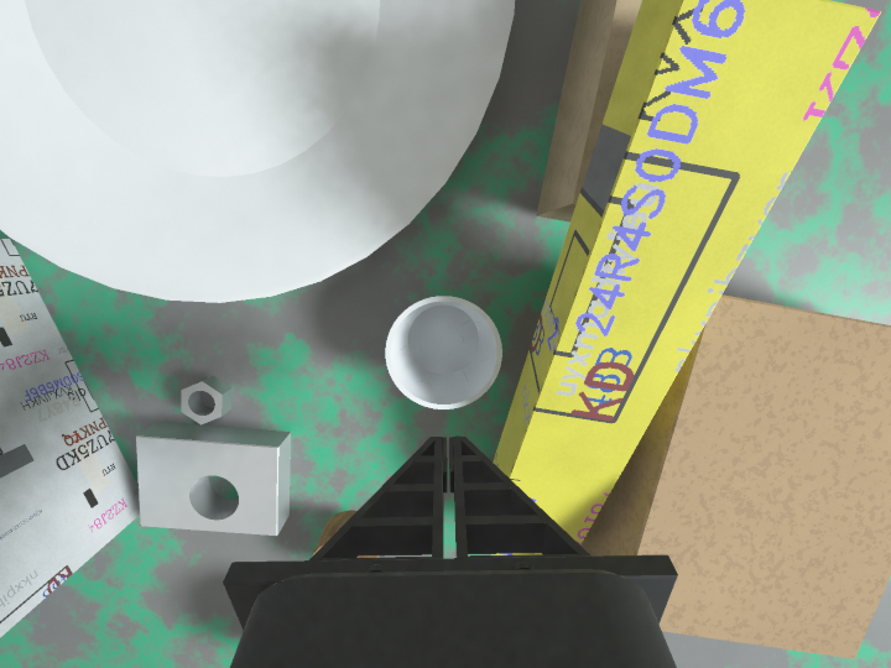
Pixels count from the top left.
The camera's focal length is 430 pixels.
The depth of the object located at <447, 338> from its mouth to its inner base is 3 cm.
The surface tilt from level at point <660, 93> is 21 degrees.
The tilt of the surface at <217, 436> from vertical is 1 degree.
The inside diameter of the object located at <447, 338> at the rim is 4 cm.
